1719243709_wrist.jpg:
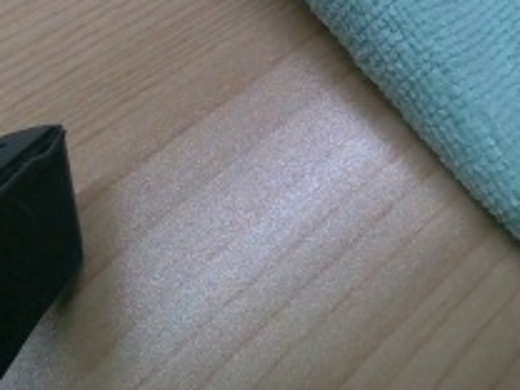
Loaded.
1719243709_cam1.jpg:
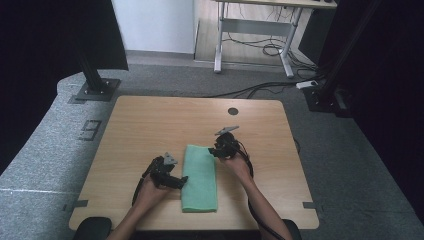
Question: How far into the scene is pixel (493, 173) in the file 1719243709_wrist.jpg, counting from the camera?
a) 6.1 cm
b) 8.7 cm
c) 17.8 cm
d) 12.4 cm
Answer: b

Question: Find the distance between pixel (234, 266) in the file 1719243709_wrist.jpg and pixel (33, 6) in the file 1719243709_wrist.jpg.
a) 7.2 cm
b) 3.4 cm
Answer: a

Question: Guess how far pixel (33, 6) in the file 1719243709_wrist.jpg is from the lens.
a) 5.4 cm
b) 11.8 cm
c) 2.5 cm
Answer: b

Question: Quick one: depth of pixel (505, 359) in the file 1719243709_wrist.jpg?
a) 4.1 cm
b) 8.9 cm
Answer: b

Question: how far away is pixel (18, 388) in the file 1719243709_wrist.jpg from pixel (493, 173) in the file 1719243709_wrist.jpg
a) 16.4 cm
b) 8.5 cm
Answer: b

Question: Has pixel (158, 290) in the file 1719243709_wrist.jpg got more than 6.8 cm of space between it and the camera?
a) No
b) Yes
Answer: b

